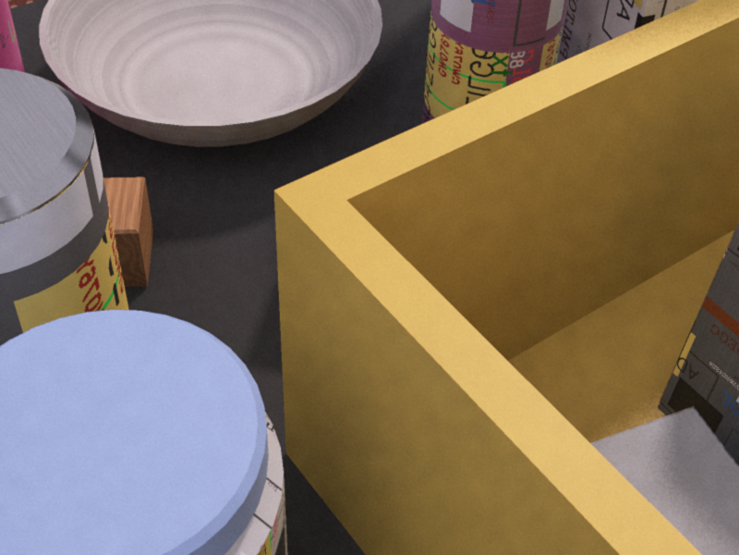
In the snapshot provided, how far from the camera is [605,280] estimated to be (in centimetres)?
41.3

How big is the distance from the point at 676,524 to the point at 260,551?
0.128 metres

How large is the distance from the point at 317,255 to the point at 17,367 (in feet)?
0.255

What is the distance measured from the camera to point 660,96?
0.354 metres

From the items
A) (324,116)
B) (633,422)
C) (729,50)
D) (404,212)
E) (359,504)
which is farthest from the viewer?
(324,116)

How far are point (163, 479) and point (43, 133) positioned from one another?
10.8cm

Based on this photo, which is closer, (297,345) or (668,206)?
(297,345)

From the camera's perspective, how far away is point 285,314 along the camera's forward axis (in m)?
0.324

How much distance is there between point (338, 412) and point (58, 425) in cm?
9.0

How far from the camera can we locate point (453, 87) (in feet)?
1.487

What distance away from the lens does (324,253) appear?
28.2cm

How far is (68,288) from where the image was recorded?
12.38 inches

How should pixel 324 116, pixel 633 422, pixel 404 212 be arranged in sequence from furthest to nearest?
pixel 324 116, pixel 633 422, pixel 404 212

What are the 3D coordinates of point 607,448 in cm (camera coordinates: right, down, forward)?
(7.1, 5.1, 33.7)

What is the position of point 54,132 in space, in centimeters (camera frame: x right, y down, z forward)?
(-8.4, -3.9, 30.2)

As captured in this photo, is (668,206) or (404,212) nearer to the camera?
(404,212)

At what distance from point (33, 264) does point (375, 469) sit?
0.109 meters

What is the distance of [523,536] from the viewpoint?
0.839ft

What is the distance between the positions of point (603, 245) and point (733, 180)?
2.72 inches

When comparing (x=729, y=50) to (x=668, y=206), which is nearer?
(x=729, y=50)

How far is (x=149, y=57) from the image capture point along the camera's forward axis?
0.522 meters

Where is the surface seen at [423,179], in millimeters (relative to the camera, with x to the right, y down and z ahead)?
(15, -26, 305)

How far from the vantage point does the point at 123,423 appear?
0.257 metres
